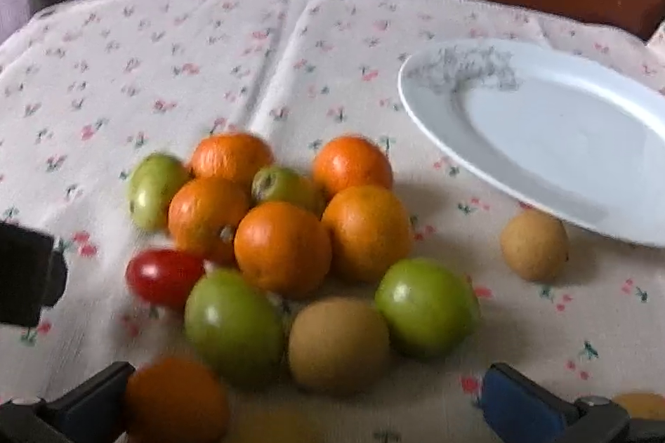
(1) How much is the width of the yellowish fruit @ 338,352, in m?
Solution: 0.029
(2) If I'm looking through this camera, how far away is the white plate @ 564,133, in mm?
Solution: 256
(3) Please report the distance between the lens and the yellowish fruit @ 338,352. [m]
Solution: 0.143
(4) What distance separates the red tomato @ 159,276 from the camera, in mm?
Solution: 168
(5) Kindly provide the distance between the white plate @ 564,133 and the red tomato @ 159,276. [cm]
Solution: 21.9
